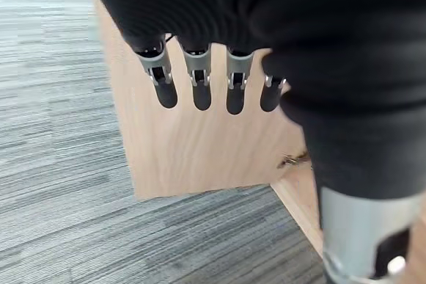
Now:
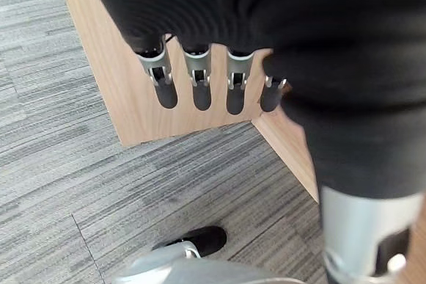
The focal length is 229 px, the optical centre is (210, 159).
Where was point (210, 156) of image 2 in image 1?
[223, 218]
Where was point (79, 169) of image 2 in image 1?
[89, 219]
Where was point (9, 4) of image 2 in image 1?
[67, 65]
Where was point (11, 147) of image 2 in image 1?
[32, 190]
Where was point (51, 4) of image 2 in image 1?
[102, 68]
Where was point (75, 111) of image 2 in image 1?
[100, 161]
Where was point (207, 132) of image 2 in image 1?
[224, 191]
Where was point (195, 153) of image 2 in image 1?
[208, 214]
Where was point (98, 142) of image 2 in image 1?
[114, 193]
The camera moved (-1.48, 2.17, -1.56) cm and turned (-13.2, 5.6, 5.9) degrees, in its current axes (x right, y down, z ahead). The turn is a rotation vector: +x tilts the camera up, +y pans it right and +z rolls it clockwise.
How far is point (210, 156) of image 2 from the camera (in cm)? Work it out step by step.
Match in image 1: (223, 218)
Lens distortion: small
Corrected for the turn = (223, 218) rotated by (13.2, -5.6, -5.9) degrees = (204, 164)
Disparity in y = 164 - 156 = 8 px, too small to triangulate
Estimated depth ≈ 61.4 cm
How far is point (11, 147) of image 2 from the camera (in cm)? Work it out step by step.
Match in image 1: (32, 190)
Lens distortion: small
Corrected for the turn = (32, 190) rotated by (13.2, -5.6, -5.9) degrees = (-2, 158)
Disparity in x = -2 - 11 = -13 px
Pixels from centre = -2 - 210 = -212 px
Depth = (focal length × move right - pixels from centre × move ahead) / disparity = (229 × (-1.48) - (-212) × (-1.56)) / (-13) = (-338.92 - 330.72) / (-13) = -669.64 / (-13) = 51.5 cm
